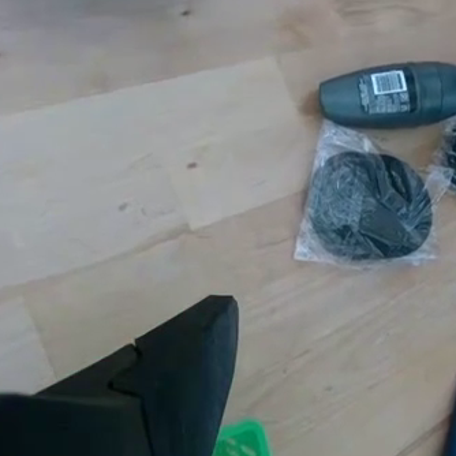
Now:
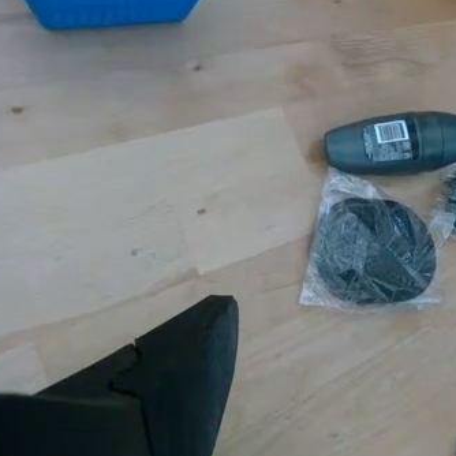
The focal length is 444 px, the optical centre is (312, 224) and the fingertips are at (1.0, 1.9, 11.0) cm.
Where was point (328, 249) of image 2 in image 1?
[322, 204]
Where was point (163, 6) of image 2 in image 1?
out of view
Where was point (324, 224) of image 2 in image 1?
[318, 178]
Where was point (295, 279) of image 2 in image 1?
[289, 235]
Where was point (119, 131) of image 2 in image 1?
[102, 81]
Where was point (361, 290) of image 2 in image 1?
[356, 245]
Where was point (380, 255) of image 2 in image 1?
[375, 211]
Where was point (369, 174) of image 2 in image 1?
[365, 127]
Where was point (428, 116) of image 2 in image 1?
[426, 67]
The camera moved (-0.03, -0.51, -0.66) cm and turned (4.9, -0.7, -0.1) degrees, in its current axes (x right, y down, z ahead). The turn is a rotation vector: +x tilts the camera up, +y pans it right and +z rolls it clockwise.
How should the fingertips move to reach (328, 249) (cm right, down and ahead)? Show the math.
Same point in image 1: (322, 204)
Lens distortion: small
Without the rotation = (322, 204) rotated by (-4.9, 0.7, 0.1) degrees = (327, 242)
Shift in y = 242 - 249 = -7 px, too small to triangulate
Estimated depth ≈ 29.9 cm
Right of the camera = (x - centre x) · depth / focal length = (328 - 312) · 29.9 / 444 = 1.1 cm
Down from the camera = (y - centre y) · depth / focal length = (249 - 224) · 29.9 / 444 = 1.7 cm
From the fingertips = (right, down, depth) - fingertips = (1.1, 1.7, 29.9) - (1.0, 1.9, 11.0) = (0.1, -0.2, 18.9) cm
Would closing now pinch that exact spot? no
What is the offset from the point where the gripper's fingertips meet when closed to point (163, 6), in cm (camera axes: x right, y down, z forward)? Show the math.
Same point in image 1: out of view, so can't triangulate
Estimated depth ≈ 27.5 cm
Right of the camera ≈ -9.3 cm
Down from the camera ≈ -13.7 cm
From the fingertips = (right, down, depth) - fingertips = (-9.3, -13.7, 27.5) - (1.0, 1.9, 11.0) = (-10.3, -15.6, 16.5) cm
Would closing now pinch that exact spot? no
